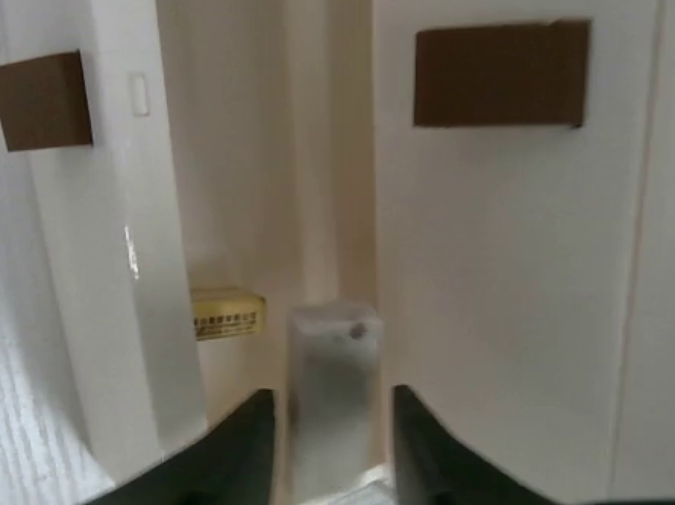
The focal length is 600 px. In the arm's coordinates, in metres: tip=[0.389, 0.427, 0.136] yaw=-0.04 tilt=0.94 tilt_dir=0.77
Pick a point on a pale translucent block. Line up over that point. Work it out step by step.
Pale translucent block: pixel (334, 355)
Where the gripper would land: (333, 398)
Error right in the picture ≈ -0.004 m
Error up in the picture ≈ 0.013 m
Picture right, in the arm's axes = (cos(yaw), sin(yaw)) = (cos(-0.04), sin(-0.04)) = (0.999, -0.040)
Picture up, in the arm's axes = (-sin(yaw), cos(yaw)) = (0.040, 0.999)
Move = error right * picture right + error up * picture up = -0.004 * (0.999, -0.040) + 0.013 * (0.040, 0.999) = (-0.003, 0.013) m
Goal = tip + move = (0.389, 0.427) + (-0.003, 0.013) = (0.386, 0.440) m
Distance to move = sqrt((-0.003)^2 + 0.013^2) = 0.013 m
Lined up before moving (within 0.02 m)? 0.013 < 0.02, so yes
